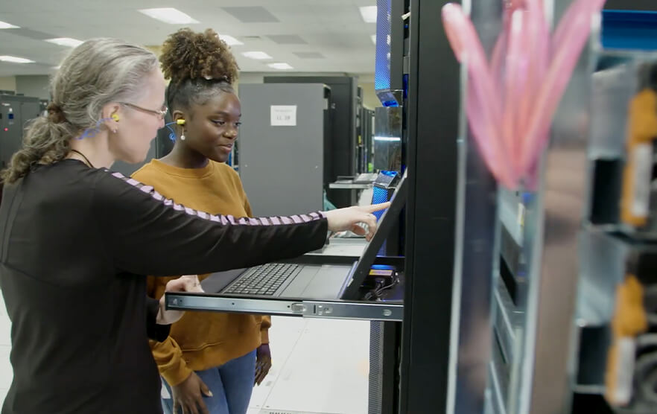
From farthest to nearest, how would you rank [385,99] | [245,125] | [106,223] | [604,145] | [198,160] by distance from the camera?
[245,125] → [198,160] → [385,99] → [106,223] → [604,145]

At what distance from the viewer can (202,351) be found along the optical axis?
1.22 meters

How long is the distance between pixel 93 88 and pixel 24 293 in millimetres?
378

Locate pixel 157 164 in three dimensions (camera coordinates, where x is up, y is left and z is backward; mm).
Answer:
(108, 440, -1268)

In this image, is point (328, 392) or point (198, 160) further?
point (328, 392)

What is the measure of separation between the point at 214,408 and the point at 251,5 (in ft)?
22.2

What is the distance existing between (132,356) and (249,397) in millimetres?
560

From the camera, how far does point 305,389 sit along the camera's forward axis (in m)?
2.51

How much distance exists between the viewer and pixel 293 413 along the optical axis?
2.31 metres

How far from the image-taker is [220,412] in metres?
1.28

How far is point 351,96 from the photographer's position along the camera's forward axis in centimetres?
500

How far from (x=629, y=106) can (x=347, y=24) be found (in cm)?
838

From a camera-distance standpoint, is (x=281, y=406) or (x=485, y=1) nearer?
(x=485, y=1)

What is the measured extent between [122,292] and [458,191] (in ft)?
2.22

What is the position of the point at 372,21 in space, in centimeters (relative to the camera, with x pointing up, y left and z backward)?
(301, -72, -796)

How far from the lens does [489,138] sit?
449mm

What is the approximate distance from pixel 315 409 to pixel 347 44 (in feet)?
29.0

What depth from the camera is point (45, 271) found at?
827 mm

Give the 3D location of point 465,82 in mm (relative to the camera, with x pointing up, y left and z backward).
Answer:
(116, -127, -457)

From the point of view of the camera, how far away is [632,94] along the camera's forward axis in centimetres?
35

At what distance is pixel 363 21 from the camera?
7.98m

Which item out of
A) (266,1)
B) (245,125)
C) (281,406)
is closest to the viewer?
(281,406)

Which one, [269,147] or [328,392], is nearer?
[328,392]
